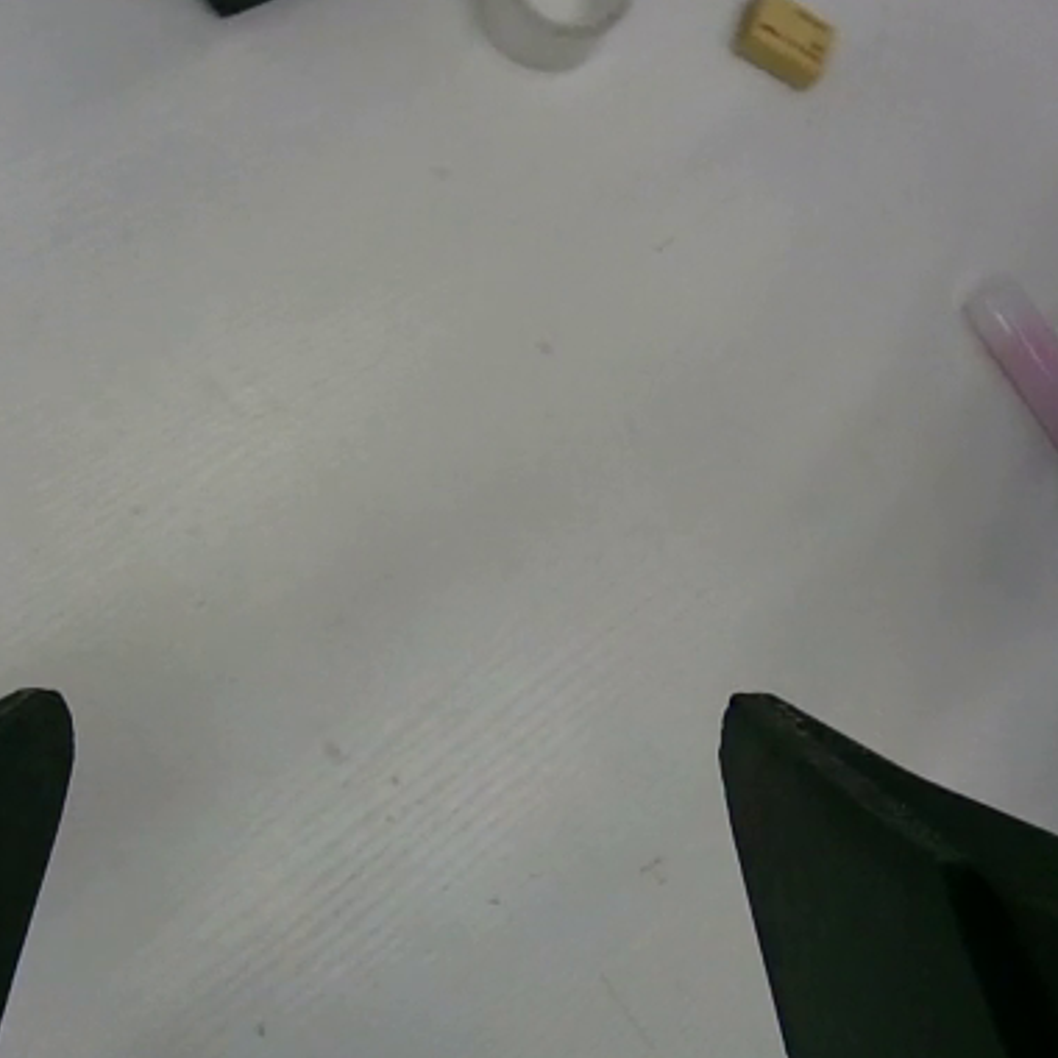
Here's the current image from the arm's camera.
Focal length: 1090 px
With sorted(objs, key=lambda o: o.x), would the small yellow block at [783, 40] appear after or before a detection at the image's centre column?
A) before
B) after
B
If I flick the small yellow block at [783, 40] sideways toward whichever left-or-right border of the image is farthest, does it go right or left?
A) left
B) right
A
